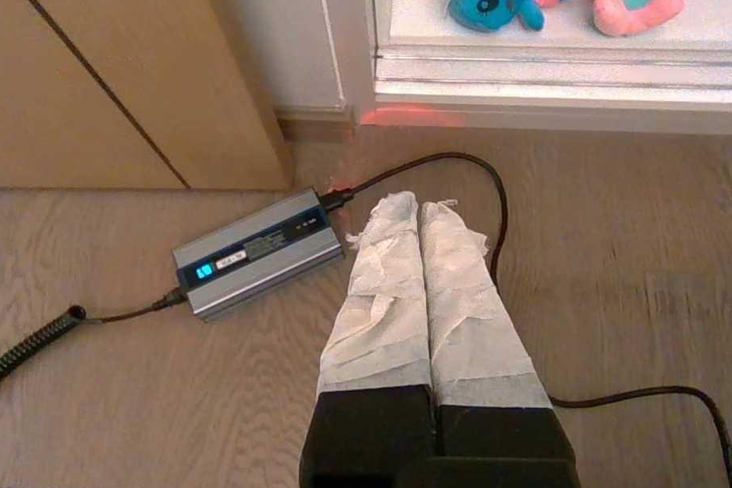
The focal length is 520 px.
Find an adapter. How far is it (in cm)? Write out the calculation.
Location: (271, 246)
Edges: (184, 289), (329, 221)
Span in pixels = √((329 − 184)² + (289 − 221)²) = 160 px
True span ≈ 22.5 cm
Distance from the camera = focal length × true span ÷ span in pixels = 520 × 22.5 ÷ 160 = 73.1 cm
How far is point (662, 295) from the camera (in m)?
0.739
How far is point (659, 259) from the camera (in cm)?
76.0
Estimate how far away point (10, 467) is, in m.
0.717
